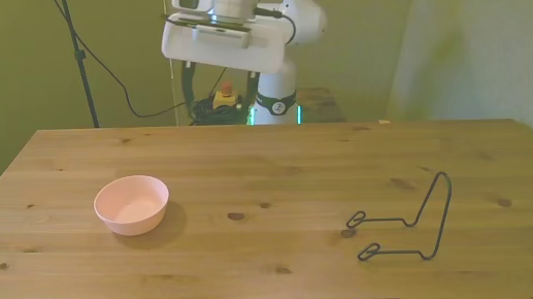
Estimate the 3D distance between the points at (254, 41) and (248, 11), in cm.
4.7
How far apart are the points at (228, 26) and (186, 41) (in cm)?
7.5
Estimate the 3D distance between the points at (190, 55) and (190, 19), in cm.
5.7
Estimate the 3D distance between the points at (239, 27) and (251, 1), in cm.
4.1
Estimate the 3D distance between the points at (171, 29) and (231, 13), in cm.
10.3
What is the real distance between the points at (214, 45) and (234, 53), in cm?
3.3
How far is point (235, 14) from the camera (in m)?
0.61
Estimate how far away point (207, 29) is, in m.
0.65
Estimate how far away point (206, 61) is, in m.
0.66
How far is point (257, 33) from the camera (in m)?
0.63
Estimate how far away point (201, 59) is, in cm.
66.2
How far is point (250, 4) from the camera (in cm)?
61.3
